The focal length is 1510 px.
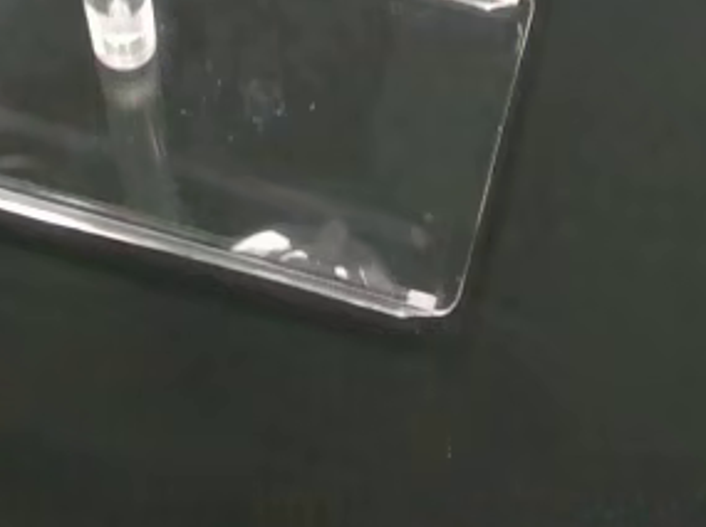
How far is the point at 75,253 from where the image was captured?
37.8 centimetres

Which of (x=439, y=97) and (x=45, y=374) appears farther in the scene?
(x=439, y=97)

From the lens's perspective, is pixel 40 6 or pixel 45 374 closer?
pixel 45 374

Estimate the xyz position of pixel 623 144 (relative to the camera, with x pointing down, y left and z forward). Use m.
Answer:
(-0.031, -0.072, 0.397)

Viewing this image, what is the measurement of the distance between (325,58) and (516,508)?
12.6cm

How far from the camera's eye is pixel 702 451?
0.373 m

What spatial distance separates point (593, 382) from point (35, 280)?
139mm

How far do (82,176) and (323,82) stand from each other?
66 millimetres

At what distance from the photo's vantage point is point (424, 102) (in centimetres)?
39.6

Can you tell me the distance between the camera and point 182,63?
1.295 feet

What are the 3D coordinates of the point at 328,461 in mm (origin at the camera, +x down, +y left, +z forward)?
(47, 6, 367)

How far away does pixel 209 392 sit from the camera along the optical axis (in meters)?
0.369

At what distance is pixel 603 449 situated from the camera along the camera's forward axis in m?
0.372

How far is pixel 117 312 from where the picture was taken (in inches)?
14.73

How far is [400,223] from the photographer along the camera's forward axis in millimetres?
385

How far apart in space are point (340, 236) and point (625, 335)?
0.249 feet

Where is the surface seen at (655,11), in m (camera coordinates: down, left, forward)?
(-0.070, -0.083, 0.411)

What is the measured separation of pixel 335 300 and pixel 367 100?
55mm

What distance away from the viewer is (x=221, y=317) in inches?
14.78

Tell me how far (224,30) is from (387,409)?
11.0cm

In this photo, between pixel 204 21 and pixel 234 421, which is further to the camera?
pixel 204 21
